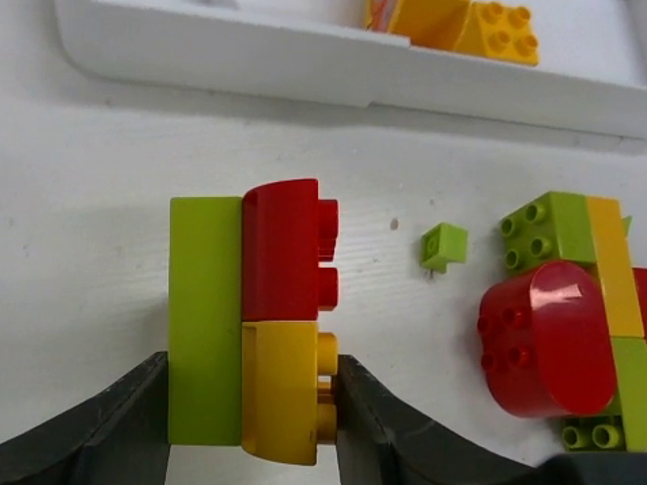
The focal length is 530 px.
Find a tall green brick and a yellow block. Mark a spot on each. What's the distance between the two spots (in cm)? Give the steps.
Tall green brick: pixel (205, 224), depth ≈ 13.6 cm
Yellow block: pixel (290, 416), depth ≈ 12.0 cm
Gap in the image plane ≈ 5.0 cm
Depth gap = 13.6 − 12.0 = 1.6 cm
Straight-line distance = √(gap in the image plane² + depth gap²) = √(5.0² + 1.6²) = 5.2 cm
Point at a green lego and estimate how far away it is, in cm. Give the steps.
Position in the image: (549, 228)
Opposite edges: (541, 196), (550, 259)
Span in pixels = √((550 − 541)² + (259 − 196)²) = 64 px
Actual span ≈ 2.9 cm
Depth = focal length × actual span ÷ span in pixels = 530 × 2.9 ÷ 64 = 24.0 cm
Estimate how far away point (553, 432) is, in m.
0.23
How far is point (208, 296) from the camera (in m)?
0.13
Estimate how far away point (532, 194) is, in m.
0.27
